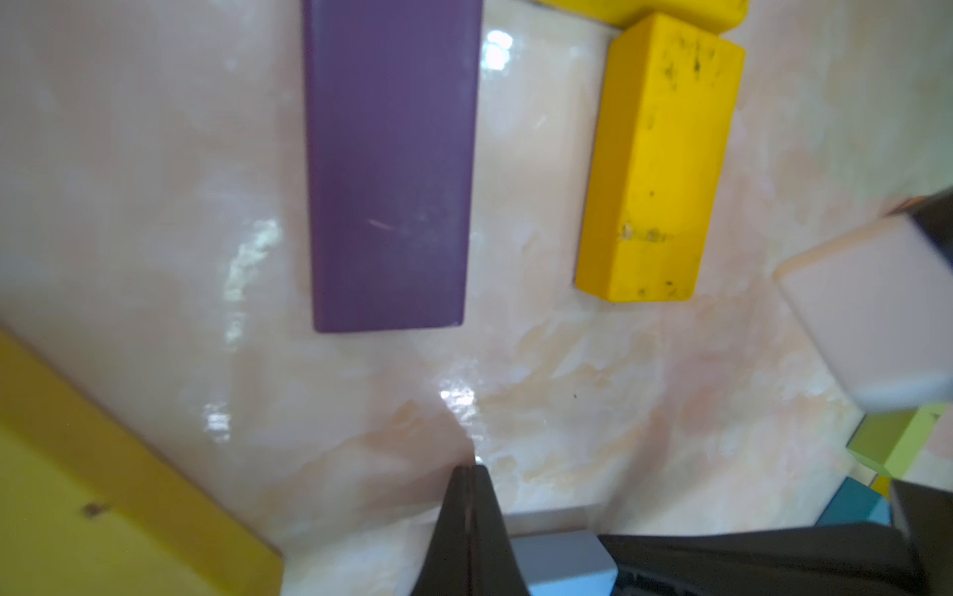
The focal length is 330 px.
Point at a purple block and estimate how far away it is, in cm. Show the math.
Pixel: (388, 165)
Edge pixels: (307, 166), (473, 166)
Size in the image = 473 - 307 = 166 px
Actual size: about 2.8 cm
Distance from the camera = focal length * actual size / size in the image = 330 * 2.8 / 166 = 5.6 cm
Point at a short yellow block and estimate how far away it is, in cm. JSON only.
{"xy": [655, 165], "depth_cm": 7.7}
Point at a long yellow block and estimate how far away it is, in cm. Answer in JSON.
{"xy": [103, 489], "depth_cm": 5.7}
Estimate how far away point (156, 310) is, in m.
0.063
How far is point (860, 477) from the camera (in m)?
0.194
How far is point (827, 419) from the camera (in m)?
0.167
